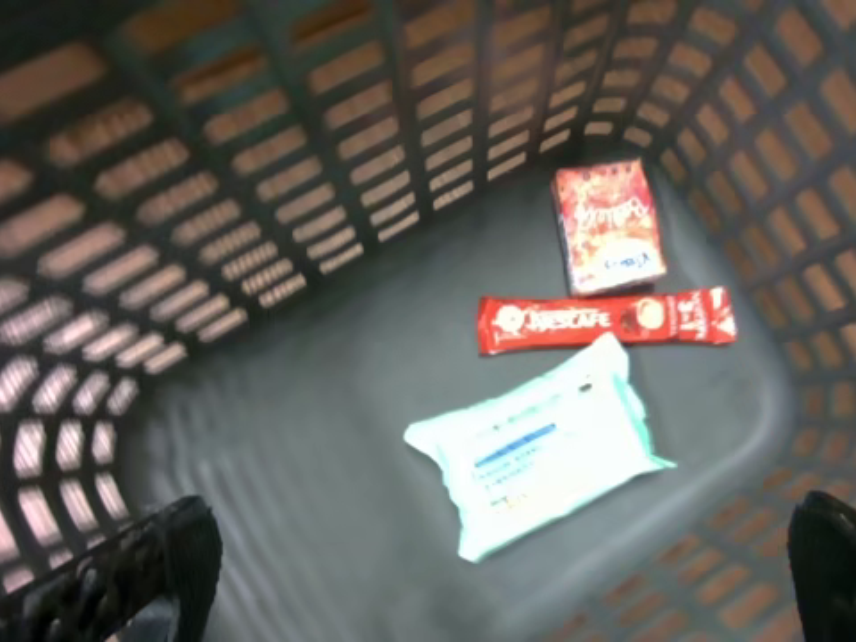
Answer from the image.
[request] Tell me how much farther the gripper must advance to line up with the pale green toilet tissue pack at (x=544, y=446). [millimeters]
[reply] That'd be 184 mm.
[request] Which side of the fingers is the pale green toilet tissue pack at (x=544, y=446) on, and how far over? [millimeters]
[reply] From here, 20 mm right.
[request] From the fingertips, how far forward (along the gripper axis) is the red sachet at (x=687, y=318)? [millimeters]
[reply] Something like 243 mm.
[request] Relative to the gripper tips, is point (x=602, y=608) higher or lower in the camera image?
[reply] Point (x=602, y=608) is lower in the camera image.
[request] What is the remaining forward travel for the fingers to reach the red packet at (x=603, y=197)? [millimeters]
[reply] The red packet at (x=603, y=197) is 268 mm ahead.
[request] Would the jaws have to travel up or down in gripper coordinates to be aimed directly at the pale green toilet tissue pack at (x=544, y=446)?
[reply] You'd move down.
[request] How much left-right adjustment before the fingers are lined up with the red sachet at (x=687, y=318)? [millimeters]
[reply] Looks like 108 mm right.
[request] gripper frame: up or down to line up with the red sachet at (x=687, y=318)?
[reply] You'd move down.
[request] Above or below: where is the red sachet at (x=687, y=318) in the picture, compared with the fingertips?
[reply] The red sachet at (x=687, y=318) appears above the fingertips in the picture.
